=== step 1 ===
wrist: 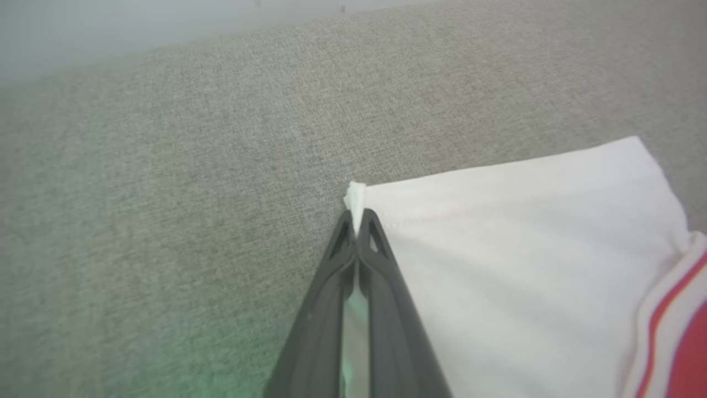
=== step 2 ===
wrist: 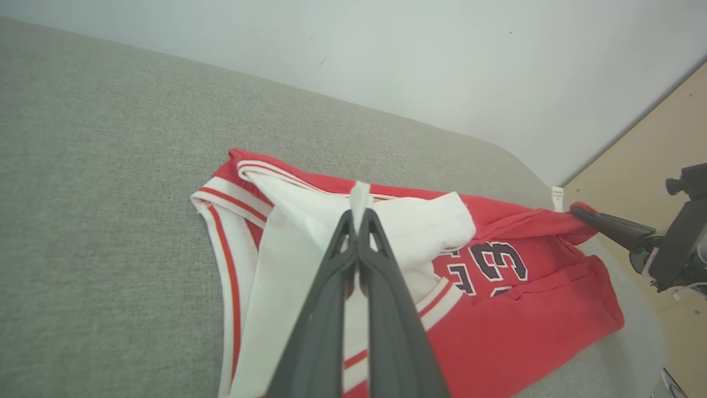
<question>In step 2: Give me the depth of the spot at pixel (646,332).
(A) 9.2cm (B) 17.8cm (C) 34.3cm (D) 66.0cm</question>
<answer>C</answer>
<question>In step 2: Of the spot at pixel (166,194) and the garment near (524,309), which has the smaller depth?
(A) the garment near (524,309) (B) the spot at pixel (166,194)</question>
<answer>B</answer>
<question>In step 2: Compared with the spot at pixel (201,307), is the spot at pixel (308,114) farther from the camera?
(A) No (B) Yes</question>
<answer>B</answer>
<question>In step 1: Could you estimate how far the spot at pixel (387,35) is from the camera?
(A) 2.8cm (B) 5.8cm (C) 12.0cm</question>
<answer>C</answer>
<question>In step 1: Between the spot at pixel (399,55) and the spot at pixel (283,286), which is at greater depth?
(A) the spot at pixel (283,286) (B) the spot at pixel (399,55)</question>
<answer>B</answer>
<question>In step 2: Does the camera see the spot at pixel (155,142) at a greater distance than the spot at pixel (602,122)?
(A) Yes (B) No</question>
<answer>B</answer>
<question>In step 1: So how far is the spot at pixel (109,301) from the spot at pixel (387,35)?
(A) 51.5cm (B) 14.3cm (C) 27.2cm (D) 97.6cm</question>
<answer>B</answer>
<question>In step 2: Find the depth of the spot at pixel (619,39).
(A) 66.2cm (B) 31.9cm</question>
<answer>A</answer>
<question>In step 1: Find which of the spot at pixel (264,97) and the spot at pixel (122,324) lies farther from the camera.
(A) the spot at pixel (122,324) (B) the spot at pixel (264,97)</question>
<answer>B</answer>
